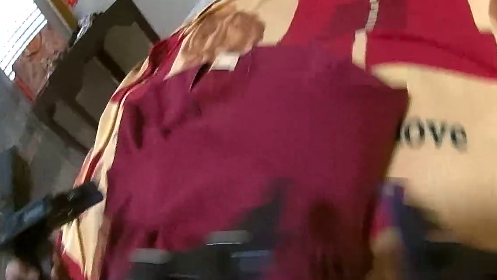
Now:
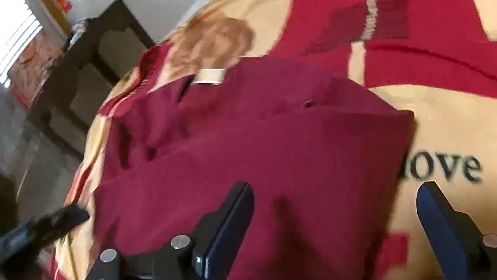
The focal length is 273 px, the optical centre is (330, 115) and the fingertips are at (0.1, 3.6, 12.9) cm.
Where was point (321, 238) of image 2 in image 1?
[325, 199]
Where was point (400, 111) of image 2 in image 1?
[395, 89]
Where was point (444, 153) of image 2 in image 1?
[434, 121]
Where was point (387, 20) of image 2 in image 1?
[388, 15]
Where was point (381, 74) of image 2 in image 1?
[380, 59]
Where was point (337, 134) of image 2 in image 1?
[339, 109]
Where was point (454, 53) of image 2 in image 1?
[447, 42]
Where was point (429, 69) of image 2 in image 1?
[423, 55]
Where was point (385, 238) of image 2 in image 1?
[382, 197]
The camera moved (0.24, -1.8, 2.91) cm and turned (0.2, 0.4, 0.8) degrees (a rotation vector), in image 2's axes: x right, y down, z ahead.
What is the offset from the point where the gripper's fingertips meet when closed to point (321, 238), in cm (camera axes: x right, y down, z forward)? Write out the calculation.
Same point in image 1: (325, 199)
Lens distortion: too large to triangulate
Depth by eye ≈ 14.3 cm
Right of the camera ≈ -0.5 cm
Down from the camera ≈ 6.9 cm
From the fingertips = (right, down, depth) - fingertips = (-0.5, 6.9, 14.3) - (0.1, 3.6, 12.9) = (-0.6, 3.3, 1.4) cm
Would the fingertips close on that exact spot? no
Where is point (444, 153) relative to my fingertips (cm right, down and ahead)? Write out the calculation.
Same point in image 1: (434, 121)
Lens distortion: small
Without the rotation = (434, 121) rotated by (-0.2, -0.4, -0.8) degrees = (432, 121)
Parallax in y = 121 - 153 = -32 px
Pixels from centre = 121 - 115 = 6 px
Depth = (focal length · move down - pixels from centre · move ahead) / parallax = (273 · (-1.8) - 6 · 2.91) / (-32) = (-491.4 - 17.46) / (-32) = -508.86 / (-32) = 15.9 cm
Right of the camera ≈ 7.1 cm
Down from the camera ≈ 2.3 cm
From the fingertips = (right, down, depth) - fingertips = (7.1, 2.3, 15.9) - (0.1, 3.6, 12.9) = (7.0, -1.3, 3.0) cm
Would the fingertips close on that exact spot? no
